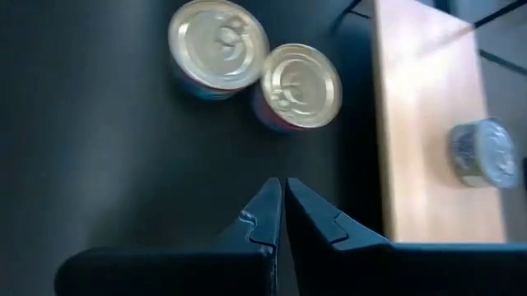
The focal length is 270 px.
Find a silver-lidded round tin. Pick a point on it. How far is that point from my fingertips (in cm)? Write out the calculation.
Where the fingertips would meet: pixel (288, 194), depth ≈ 10.9 cm
Silver-lidded round tin: pixel (482, 146), depth ≈ 30.2 cm
Ahead = object depth - fingertip depth = 30.2 - 10.9 = 19.3 cm
Right of the fingertips ≈ 24.1 cm
Down from the fingertips ≈ -2.1 cm
Distance = √(ahead² + right² + down²) = √(19.3² + 24.1² + (-2.1)²) = 30.9 cm
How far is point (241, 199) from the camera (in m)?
0.275
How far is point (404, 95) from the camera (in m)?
0.325
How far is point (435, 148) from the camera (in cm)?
33.3
